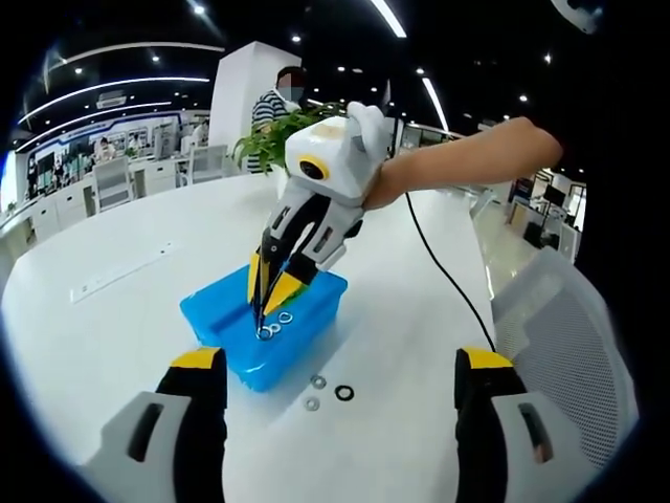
**Work out how far the surface at column 318, row 132 is from the camera's viewpoint. Report lengths in cm.**
about 15.1 cm

**So how far away from us is the surface at column 258, row 346 in this picture, in cm?**
about 22.1 cm

**From where this photo was taken, how far away is the surface at column 161, row 154, in cm?**
about 208.4 cm

**So which is further, the surface at column 401, row 217 or the surface at column 294, row 151?**
the surface at column 401, row 217

**In the actual world, the surface at column 318, row 132 is how far from the surface at column 294, row 151, in cm?**
about 2.4 cm

**What depth does the camera see the surface at column 298, row 286 at, in cm?**
about 19.2 cm

**The surface at column 330, row 380 is how far from the camera, in cm?**
about 20.0 cm

